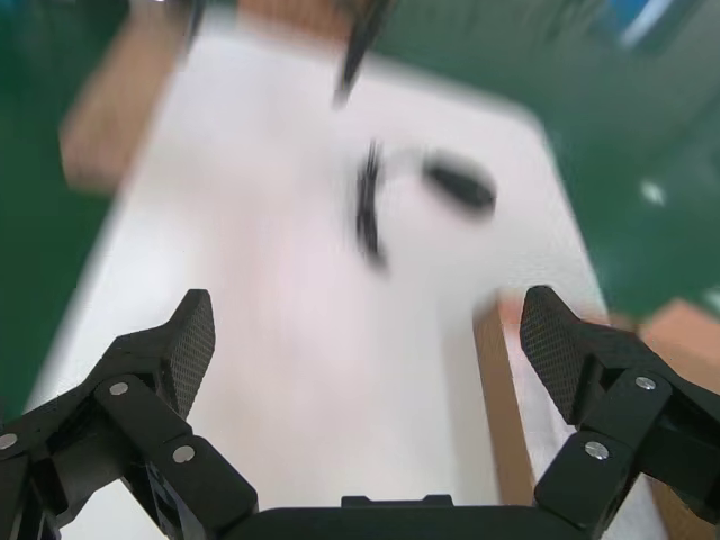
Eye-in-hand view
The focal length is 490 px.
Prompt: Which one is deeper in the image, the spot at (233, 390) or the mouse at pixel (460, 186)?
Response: mouse at pixel (460, 186)

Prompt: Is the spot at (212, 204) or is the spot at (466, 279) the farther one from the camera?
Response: spot at (466, 279)

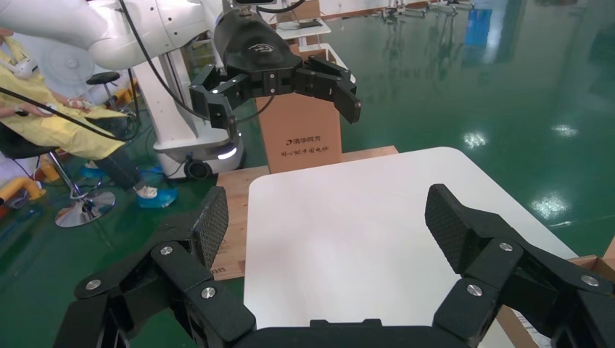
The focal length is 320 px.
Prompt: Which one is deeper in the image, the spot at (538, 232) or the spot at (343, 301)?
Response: spot at (538, 232)

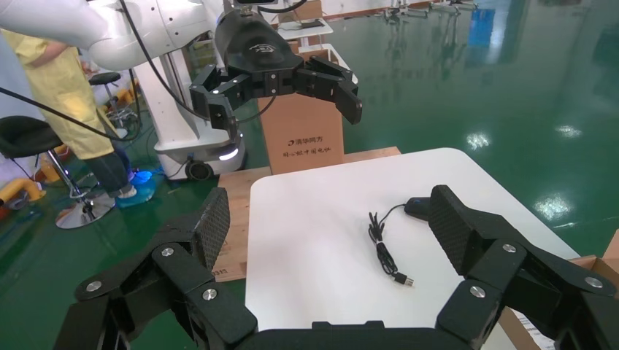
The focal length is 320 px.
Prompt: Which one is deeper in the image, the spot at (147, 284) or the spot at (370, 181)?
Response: spot at (370, 181)

